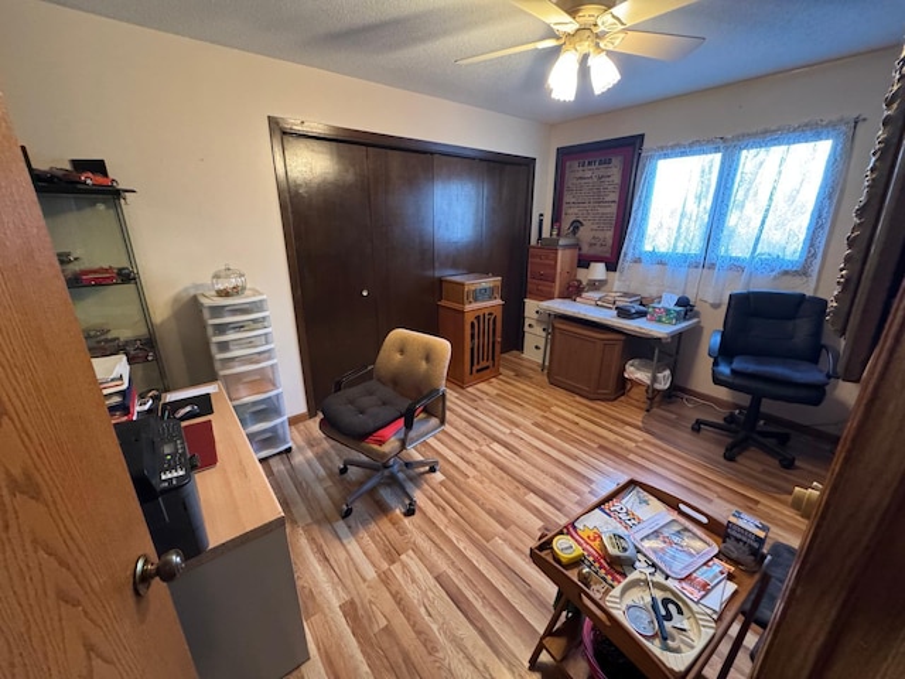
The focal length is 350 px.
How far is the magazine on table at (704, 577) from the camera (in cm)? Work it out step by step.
Opposite edges: (680, 590), (730, 566)
True size ≈ 16.5 cm
Size in the image = sqrt((730 - 680)^2 + (590 - 566)^2) = 55 px
Distance from the camera = focal length * true size / size in the image = 350 * 16.5 / 55 = 105.0 cm
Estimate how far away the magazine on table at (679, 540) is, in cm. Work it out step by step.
Opposite edges: (647, 518), (700, 567)
True size ≈ 23.8 cm
Size in the image = sqrt((700 - 647)^2 + (567 - 518)^2) = 72 px
Distance from the camera = focal length * true size / size in the image = 350 * 23.8 / 72 = 115.7 cm
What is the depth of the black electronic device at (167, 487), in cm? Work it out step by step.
Opposite edges: (144, 416), (193, 558)
True size ≈ 38.1 cm
Size in the image = sqrt((193 - 144)^2 + (558 - 416)^2) = 150 px
Distance from the camera = focal length * true size / size in the image = 350 * 38.1 / 150 = 88.9 cm
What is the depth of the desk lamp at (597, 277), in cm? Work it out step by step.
Opposite edges: (596, 261), (596, 289)
True size ≈ 27.1 cm
Size in the image = 289 - 261 = 28 px
Distance from the camera = focal length * true size / size in the image = 350 * 27.1 / 28 = 338.8 cm
